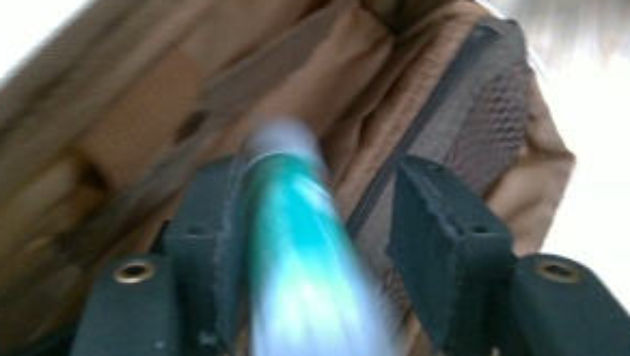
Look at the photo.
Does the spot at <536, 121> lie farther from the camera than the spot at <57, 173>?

Yes.

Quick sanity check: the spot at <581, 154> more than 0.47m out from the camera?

No.

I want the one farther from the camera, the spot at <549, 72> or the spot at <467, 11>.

The spot at <549, 72>.

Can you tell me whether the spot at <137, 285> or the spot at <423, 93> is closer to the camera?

The spot at <137, 285>.

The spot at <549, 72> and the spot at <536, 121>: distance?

0.061m.

